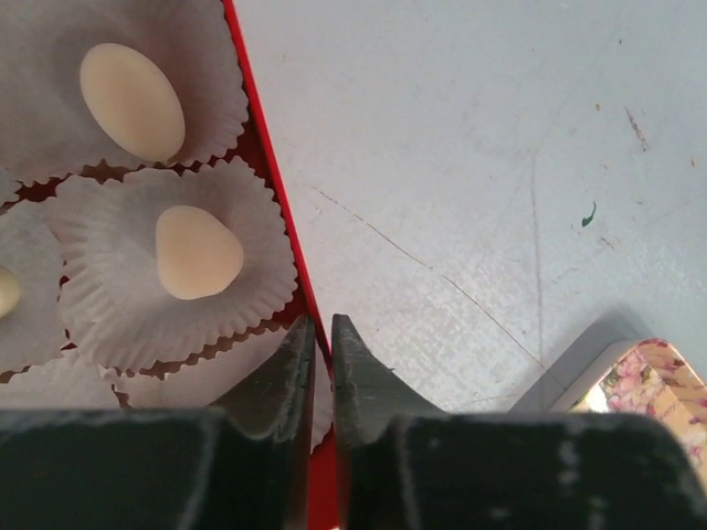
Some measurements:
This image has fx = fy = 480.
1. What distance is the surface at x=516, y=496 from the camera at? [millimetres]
Roughly 30 millimetres
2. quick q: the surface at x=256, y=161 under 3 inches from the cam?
No
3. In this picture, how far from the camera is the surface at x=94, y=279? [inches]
Roughly 6.7 inches
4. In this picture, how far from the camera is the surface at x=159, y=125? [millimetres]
Roughly 162 millimetres
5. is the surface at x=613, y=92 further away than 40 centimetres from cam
No
